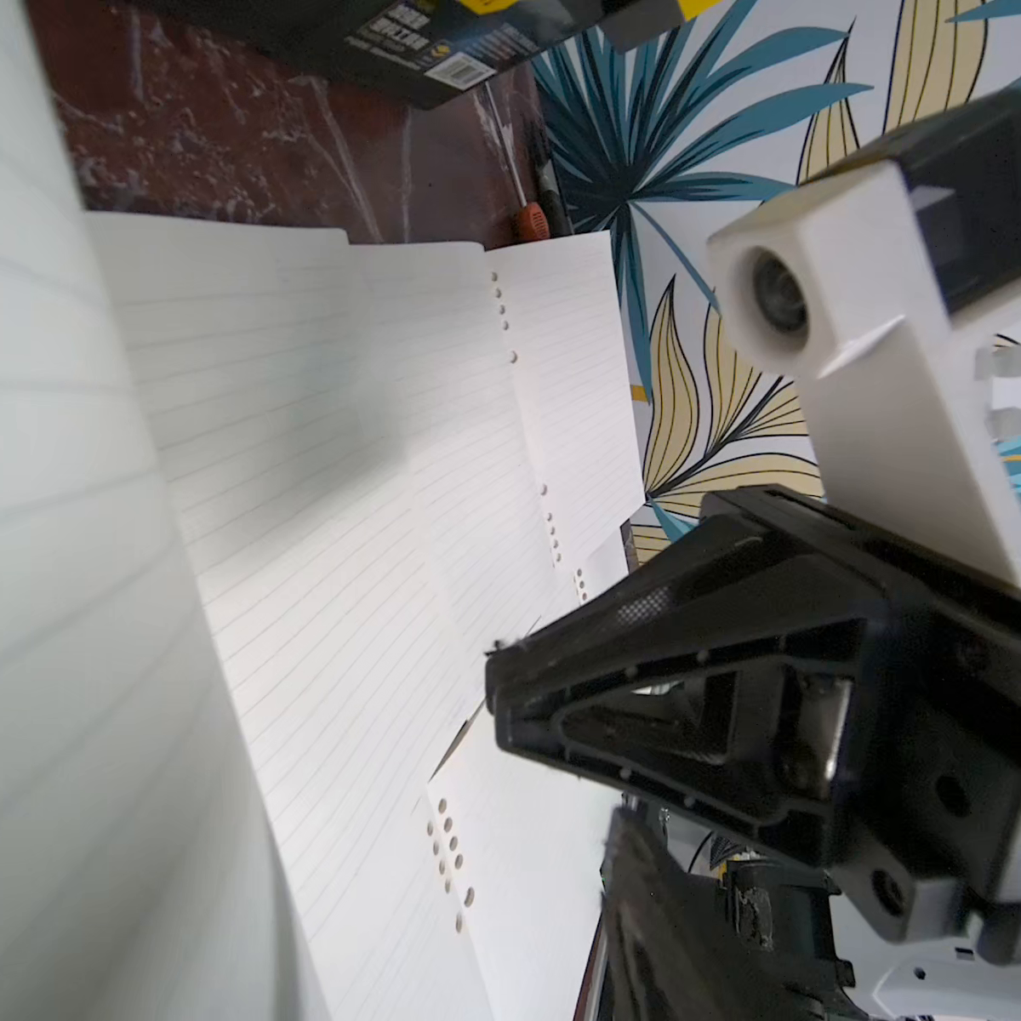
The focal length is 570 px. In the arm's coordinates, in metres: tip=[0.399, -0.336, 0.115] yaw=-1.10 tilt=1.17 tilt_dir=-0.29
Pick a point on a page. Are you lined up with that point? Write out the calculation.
Page: at (555, 278)
Spot straight below the gripper: (122, 779)
Offset right in the image ≈ 0.253 m
Offset up in the image ≈ 0.275 m
Image right, in the arm's axes = (cos(yaw), sin(yaw)) = (cos(-1.10), sin(-1.10)) = (0.454, -0.891)
Image up, in the arm's axes = (-sin(yaw), cos(yaw)) = (0.891, 0.454)
Move = offset right × image right + offset up × image up = 0.253 × (0.454, -0.891) + 0.275 × (0.891, 0.454) = (0.360, -0.101) m
Goal = tip + move = (0.399, -0.336) + (0.360, -0.101) = (0.759, -0.437) m
Distance to move = √(0.360² + (-0.101)²) = 0.374 m
Lined up (within 0.02 m)? 0.374 ≥ 0.02, so no
